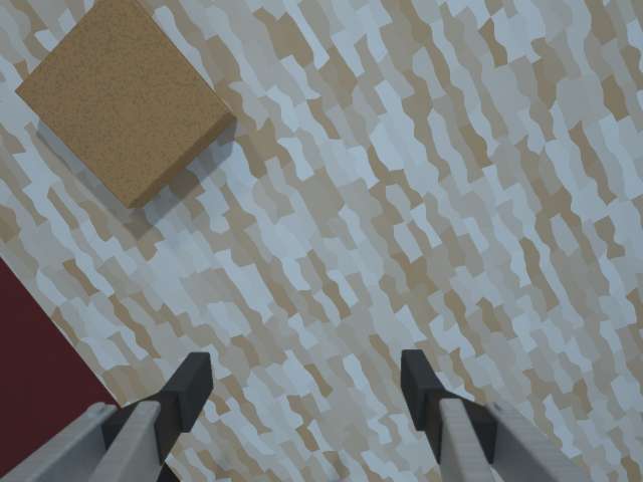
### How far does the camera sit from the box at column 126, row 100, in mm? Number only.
189

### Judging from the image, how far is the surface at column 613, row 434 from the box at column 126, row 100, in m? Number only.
0.447

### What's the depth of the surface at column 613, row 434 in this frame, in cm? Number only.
25.5

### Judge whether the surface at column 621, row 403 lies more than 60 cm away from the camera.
no

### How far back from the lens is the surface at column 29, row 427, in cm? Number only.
101.5

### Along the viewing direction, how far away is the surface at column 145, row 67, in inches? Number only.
7.3

